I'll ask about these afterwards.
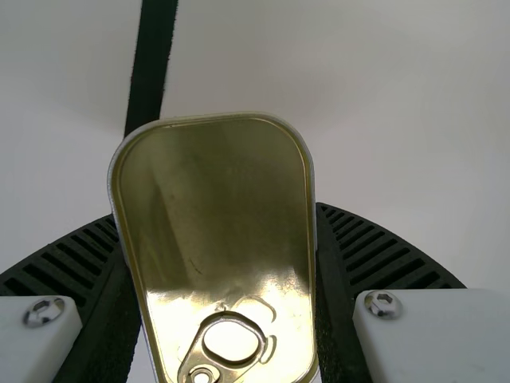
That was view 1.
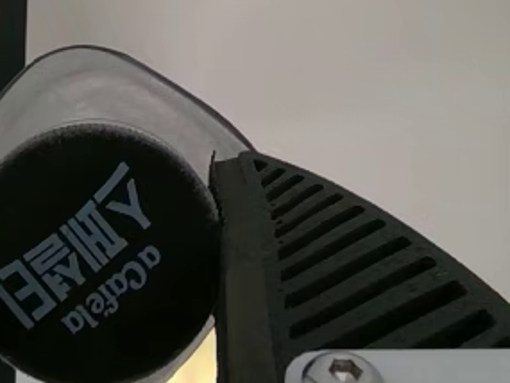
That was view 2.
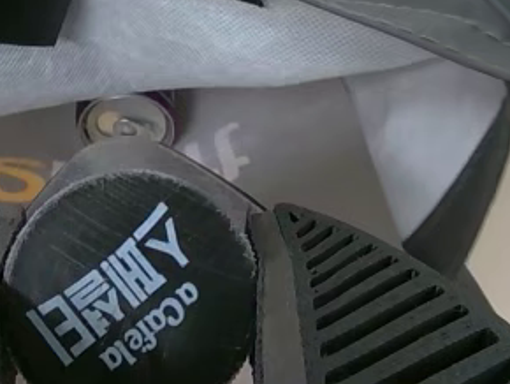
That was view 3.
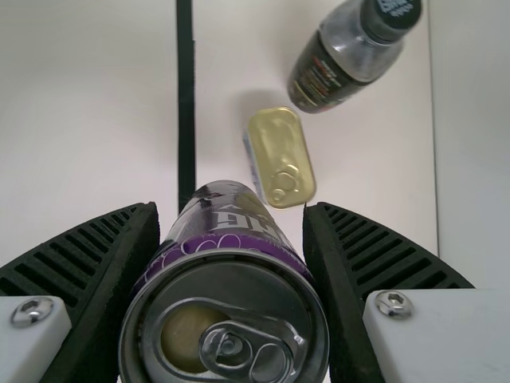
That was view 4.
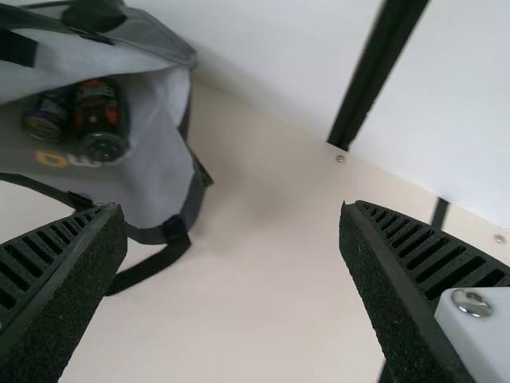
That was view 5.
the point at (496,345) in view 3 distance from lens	0.082 m
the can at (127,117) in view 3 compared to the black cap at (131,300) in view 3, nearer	the black cap
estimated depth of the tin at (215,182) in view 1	0.088 m
